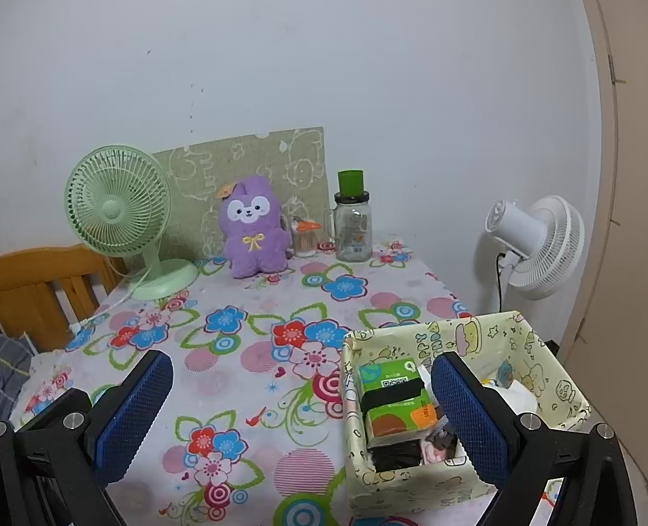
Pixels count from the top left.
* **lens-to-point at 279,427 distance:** 0.299 m
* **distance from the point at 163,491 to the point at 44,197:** 0.823 m
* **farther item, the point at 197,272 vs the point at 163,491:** the point at 197,272
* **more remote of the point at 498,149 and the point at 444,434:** the point at 498,149
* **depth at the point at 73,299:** 0.686 m
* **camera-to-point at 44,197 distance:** 0.587 m
